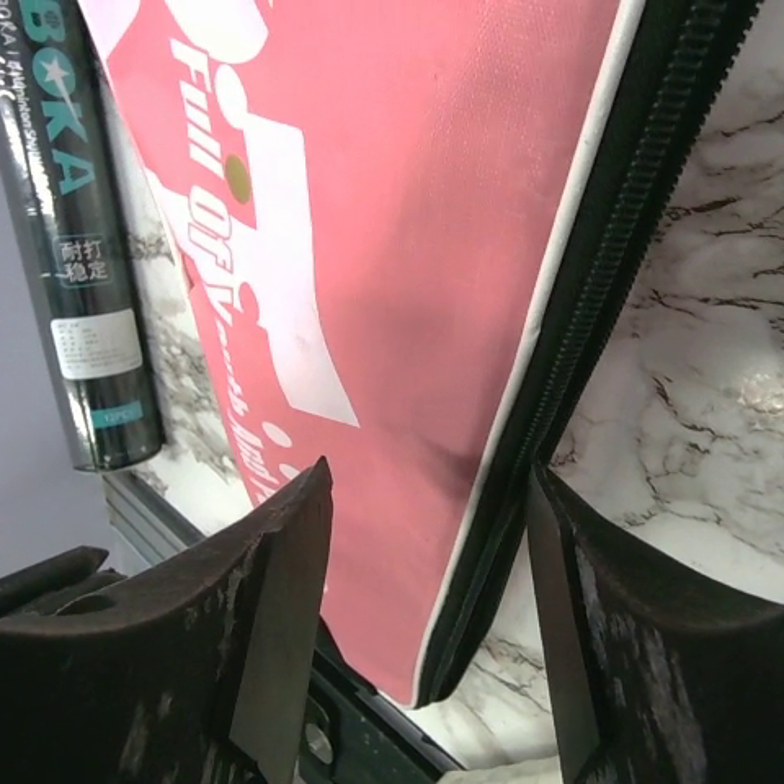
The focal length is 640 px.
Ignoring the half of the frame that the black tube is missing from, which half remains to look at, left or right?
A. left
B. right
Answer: A
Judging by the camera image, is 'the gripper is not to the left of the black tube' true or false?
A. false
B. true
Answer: B
